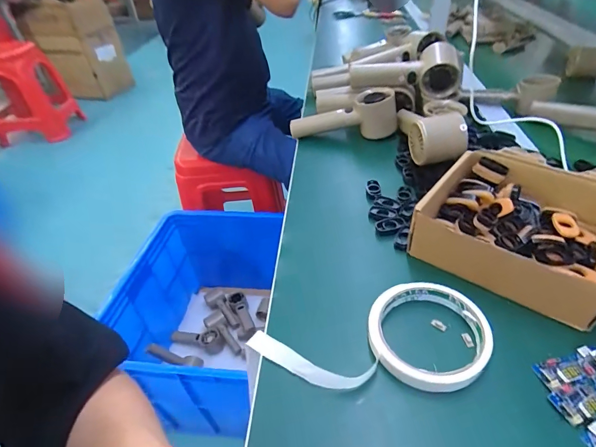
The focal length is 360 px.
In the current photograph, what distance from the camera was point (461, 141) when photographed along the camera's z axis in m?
0.417

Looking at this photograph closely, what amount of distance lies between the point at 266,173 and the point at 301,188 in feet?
1.928

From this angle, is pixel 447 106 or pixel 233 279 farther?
pixel 233 279

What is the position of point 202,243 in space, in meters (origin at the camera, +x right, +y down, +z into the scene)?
(-0.282, 0.062, 1.103)

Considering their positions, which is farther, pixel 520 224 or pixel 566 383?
pixel 520 224

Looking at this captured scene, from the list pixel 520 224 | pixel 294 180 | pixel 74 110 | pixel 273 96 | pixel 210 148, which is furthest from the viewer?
pixel 74 110

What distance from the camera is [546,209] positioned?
0.361 meters

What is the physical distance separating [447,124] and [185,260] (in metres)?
0.907

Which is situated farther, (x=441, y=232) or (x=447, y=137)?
(x=447, y=137)

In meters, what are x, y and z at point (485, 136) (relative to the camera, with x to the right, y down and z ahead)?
(0.264, -0.122, 0.496)

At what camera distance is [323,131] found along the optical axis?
55.7 cm

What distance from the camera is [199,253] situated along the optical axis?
1.132 m

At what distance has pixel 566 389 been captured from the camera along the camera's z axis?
234 millimetres

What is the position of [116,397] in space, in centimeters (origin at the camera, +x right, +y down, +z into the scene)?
(-13.1, 12.6, 26.5)

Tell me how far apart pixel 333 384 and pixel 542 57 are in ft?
3.614

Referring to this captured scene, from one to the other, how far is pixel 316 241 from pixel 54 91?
2.108 m

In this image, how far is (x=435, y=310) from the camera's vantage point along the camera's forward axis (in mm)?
300

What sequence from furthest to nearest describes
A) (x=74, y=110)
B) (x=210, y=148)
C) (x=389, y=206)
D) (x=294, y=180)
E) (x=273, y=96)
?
(x=74, y=110) → (x=273, y=96) → (x=210, y=148) → (x=294, y=180) → (x=389, y=206)

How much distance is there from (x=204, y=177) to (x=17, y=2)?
2042 millimetres

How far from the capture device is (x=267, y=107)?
1.032 m

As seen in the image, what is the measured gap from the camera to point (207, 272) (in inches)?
46.56

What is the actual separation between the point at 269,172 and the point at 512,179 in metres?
0.746

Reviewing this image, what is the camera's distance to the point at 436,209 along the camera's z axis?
1.155 ft
